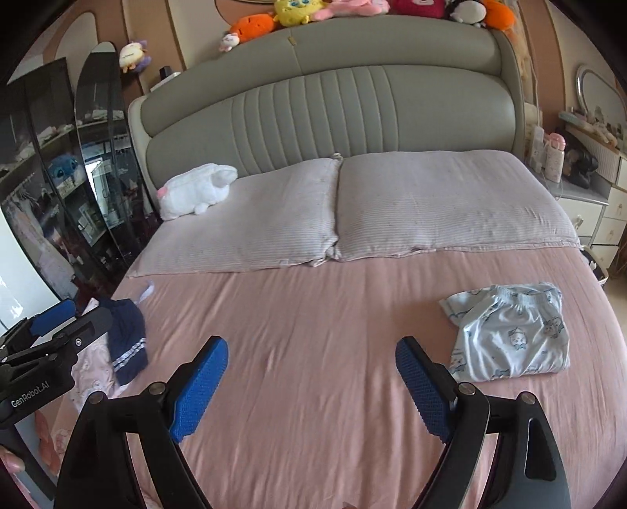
The pink bedsheet seen at <314, 333> appears at a camera distance of 0.388 m.
Looking through the camera, the surface at <305, 219> is about 0.526 m away.
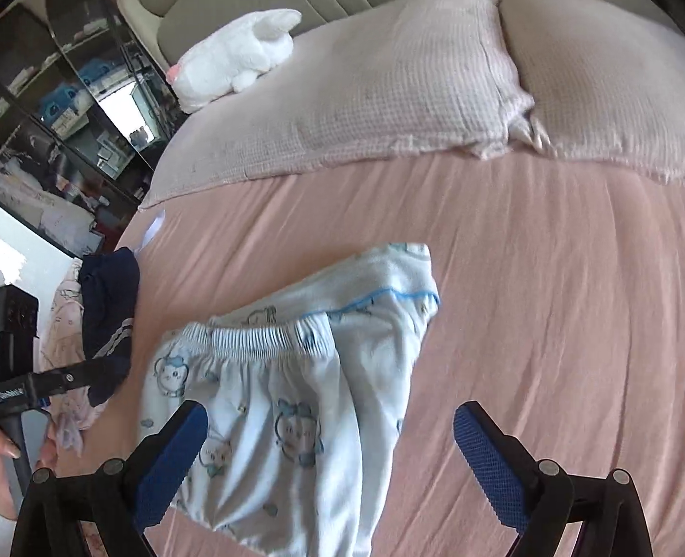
The surface at <172, 319> appears at a camera distance of 0.270 m.
Looking through the camera, the surface at <121, 288> is about 0.323 m away.
